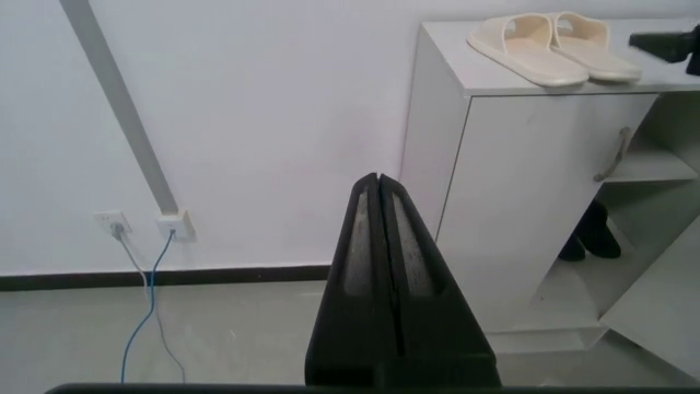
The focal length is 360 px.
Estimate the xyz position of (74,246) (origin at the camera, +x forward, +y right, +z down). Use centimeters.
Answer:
(82.9, -63.1, 10.7)

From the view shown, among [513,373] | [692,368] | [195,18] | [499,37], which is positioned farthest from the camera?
[513,373]

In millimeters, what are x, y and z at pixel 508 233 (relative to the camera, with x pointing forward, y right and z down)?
(549, 250, 51)

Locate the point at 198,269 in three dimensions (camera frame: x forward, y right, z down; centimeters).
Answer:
(90.9, -37.5, 17.5)

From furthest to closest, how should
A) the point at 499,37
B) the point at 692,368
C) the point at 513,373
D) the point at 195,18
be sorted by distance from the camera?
the point at 513,373
the point at 692,368
the point at 195,18
the point at 499,37

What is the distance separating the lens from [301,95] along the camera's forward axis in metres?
0.638

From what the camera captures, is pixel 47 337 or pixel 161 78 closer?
pixel 161 78

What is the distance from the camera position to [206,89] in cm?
61.9

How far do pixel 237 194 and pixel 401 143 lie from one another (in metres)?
0.360

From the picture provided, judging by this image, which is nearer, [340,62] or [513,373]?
[340,62]

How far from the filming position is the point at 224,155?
2.310ft

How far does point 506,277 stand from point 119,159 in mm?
756

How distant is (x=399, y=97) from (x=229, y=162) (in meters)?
0.354

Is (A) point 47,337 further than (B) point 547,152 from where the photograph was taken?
Yes

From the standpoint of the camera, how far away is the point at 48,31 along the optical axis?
0.542 m

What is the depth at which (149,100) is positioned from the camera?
62.4 centimetres

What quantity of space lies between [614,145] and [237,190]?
653 millimetres

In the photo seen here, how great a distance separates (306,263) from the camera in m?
0.927

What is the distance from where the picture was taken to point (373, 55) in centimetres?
60.4

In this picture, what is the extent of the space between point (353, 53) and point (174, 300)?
0.745 metres

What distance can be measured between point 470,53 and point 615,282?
58.3 centimetres

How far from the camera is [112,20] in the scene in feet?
1.784

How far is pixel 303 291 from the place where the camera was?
3.097ft
